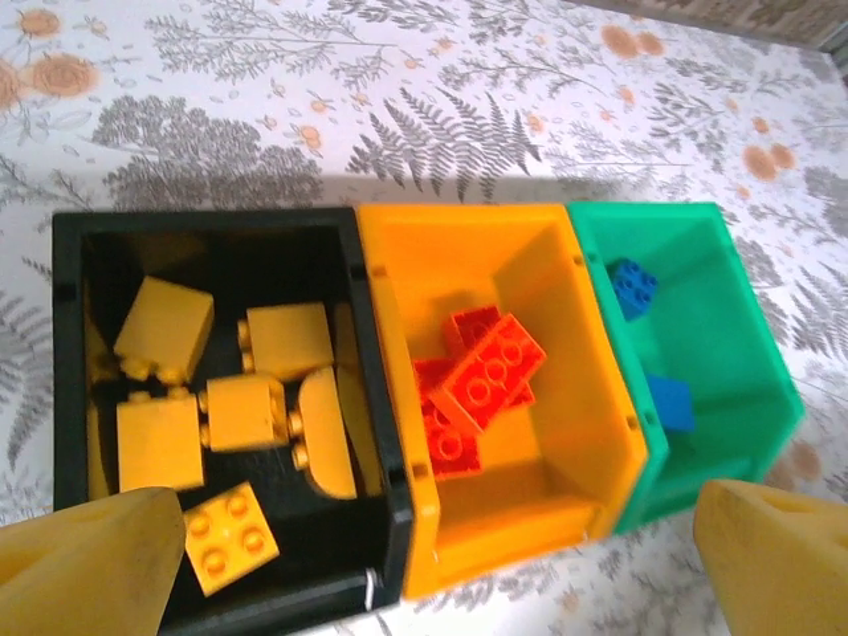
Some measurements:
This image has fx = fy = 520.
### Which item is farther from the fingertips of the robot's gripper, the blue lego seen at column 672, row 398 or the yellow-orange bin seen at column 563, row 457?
the blue lego

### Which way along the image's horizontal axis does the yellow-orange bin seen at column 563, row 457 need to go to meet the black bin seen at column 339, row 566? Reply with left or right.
left

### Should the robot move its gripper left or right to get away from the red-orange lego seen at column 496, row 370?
left

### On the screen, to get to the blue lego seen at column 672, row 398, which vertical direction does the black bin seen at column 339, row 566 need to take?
up

